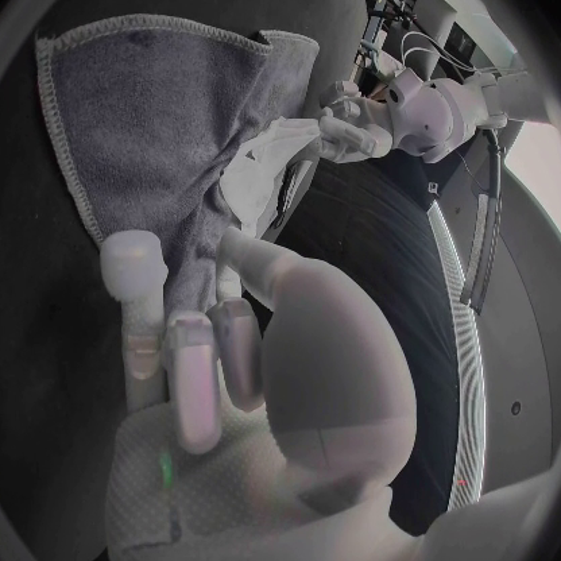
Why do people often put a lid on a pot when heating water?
A lid traps heat, so the water boils faster.

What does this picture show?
It shows two pale robotic hands near a piece of stitched-edge fabric on a dark surface.

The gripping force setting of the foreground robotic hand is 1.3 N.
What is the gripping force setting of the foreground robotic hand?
The gripping force setting is 1.3 N.

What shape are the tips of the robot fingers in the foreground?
The fingertips are rounded.

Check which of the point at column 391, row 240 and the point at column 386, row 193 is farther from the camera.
The point at column 386, row 193 lies farther out.

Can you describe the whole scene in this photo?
A pale robotic hand with rounded fingers is in the foreground, next to a grey-purple cloth with stitched edges on a dark surface. Another robotic hand and arm can be seen at the upper right, with some cables near it. A bright strip runs along a curved-looking grey wall on the right.

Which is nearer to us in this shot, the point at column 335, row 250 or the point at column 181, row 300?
The point at column 181, row 300 is closer to the camera.

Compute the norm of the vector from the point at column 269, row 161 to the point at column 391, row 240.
Best guess: 148.7 centimetres.

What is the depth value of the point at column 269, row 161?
It's about 22.6 centimetres away.

